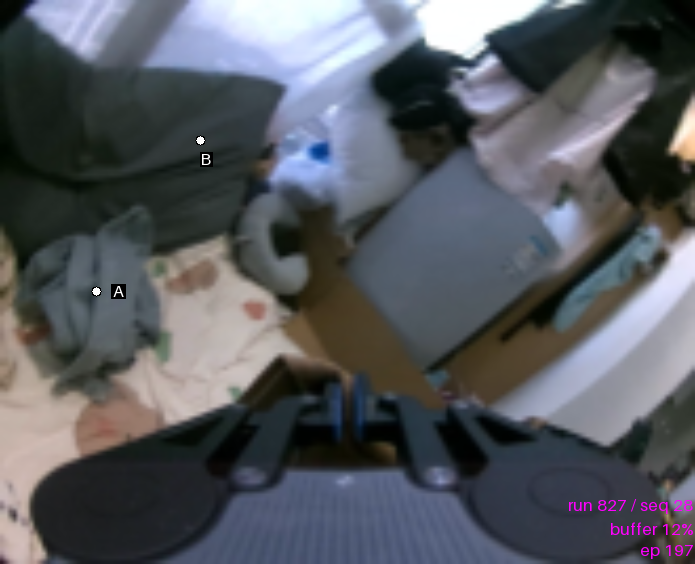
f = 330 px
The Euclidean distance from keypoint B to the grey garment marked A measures 38.4 cm.
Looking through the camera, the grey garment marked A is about 39.4 cm away.
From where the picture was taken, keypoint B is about 57.1 cm away.
